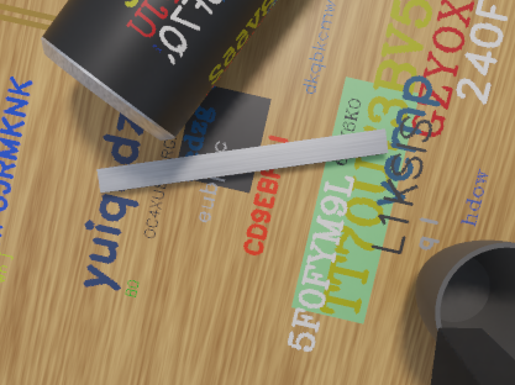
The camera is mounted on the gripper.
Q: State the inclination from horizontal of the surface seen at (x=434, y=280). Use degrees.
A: 87
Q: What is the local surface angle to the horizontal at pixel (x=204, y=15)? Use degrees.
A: 38
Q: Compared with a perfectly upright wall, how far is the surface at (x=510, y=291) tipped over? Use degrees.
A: 16
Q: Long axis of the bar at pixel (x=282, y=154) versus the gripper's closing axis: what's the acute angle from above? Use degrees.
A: 9
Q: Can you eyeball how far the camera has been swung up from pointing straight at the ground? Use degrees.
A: 1
